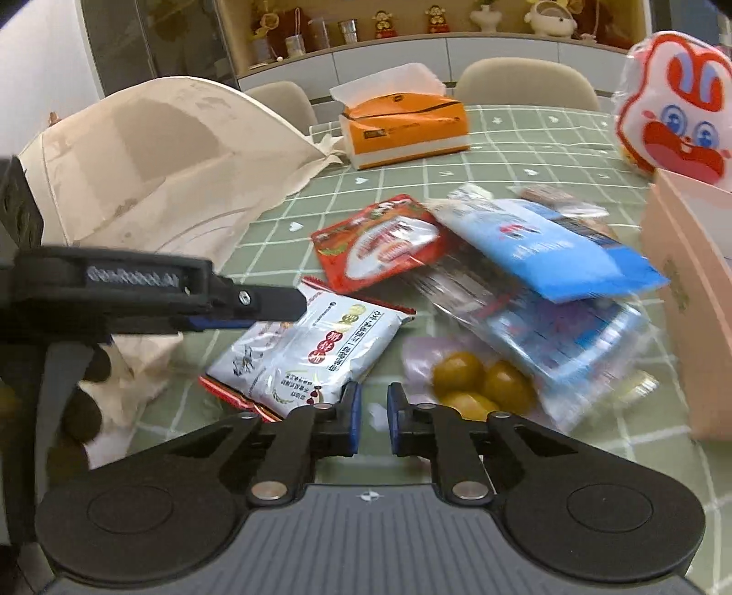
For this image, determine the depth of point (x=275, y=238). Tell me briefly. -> Maybe 0.314 metres.
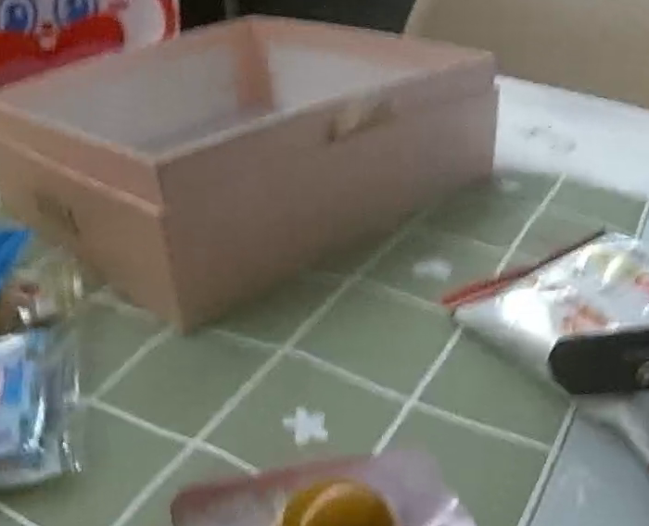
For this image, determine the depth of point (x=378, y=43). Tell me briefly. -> Maybe 0.391 metres.
